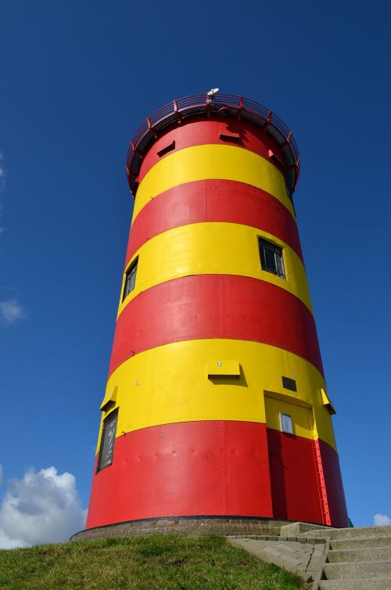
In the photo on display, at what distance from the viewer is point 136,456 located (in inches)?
467

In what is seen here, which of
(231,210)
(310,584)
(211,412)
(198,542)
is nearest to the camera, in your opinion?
(310,584)

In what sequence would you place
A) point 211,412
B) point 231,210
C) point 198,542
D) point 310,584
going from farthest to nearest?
point 231,210, point 211,412, point 198,542, point 310,584

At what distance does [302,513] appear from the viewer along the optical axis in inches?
457

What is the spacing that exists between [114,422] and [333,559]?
772 cm

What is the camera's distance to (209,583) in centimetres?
658

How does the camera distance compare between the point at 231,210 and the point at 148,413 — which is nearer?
the point at 148,413

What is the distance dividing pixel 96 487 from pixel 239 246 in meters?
8.21

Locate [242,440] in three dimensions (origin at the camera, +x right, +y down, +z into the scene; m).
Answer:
(1.14, 3.49, 11.38)

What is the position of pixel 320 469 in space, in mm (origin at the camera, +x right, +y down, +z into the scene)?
(3287, 4606, 12484)

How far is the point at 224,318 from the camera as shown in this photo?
43.3ft

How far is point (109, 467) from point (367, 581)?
822cm

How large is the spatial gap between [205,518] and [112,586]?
402 centimetres

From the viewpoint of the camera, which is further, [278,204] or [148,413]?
[278,204]

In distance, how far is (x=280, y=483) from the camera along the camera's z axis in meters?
11.5

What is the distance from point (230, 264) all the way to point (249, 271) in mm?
634

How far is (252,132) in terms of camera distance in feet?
61.2

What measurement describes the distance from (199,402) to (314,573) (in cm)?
556

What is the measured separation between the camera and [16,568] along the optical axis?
26.6 ft

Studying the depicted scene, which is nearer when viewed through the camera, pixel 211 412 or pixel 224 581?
pixel 224 581

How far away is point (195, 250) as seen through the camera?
47.8 feet

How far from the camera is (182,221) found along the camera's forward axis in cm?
1544

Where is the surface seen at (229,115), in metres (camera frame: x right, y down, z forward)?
(1.33, -7.02, 18.53)
